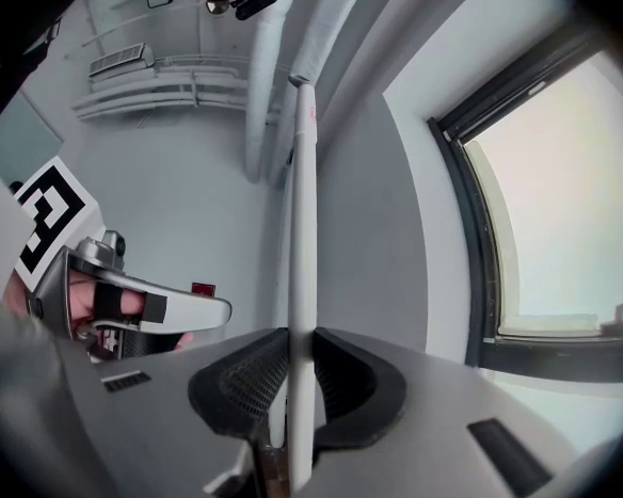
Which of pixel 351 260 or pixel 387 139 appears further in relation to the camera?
pixel 351 260

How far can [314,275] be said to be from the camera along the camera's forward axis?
111 millimetres

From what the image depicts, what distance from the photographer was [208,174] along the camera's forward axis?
122.7cm

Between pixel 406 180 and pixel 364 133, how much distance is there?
1.196 feet

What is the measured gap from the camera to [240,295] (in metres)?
1.146

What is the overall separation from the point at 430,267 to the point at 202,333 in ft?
3.452

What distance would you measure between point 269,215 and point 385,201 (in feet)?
3.575

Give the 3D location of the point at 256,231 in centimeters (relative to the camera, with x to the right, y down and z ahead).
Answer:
(-45.5, -14.3, 128.8)

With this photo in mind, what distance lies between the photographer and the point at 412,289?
12.85 inches

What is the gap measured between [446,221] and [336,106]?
2.641 ft

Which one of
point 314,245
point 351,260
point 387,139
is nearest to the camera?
point 314,245

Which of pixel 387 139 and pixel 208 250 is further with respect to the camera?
pixel 208 250

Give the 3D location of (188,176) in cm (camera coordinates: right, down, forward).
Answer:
(-109.7, -65.9, 115.6)

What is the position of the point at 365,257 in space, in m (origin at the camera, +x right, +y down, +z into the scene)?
(0.179, 0.028, 0.522)

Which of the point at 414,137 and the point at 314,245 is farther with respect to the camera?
the point at 414,137

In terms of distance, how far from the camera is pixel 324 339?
0.301ft

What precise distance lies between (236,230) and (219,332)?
77.3cm

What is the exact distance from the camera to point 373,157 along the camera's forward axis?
0.511 meters

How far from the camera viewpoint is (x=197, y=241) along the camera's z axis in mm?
1106

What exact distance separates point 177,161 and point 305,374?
1.872 m

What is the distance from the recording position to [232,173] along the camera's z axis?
130.5cm

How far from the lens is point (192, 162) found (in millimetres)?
1188

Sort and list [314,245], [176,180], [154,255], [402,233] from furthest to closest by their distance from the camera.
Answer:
[176,180]
[154,255]
[402,233]
[314,245]
